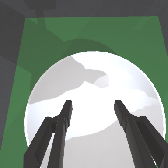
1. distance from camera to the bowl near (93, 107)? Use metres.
0.202 metres
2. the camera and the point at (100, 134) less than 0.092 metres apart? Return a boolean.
False
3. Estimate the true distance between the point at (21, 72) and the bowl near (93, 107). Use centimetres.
16.7 centimetres
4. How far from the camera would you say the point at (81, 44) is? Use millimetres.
245 millimetres
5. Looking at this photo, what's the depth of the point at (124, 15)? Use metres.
0.264 metres
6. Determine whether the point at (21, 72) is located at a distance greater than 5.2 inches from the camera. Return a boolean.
True
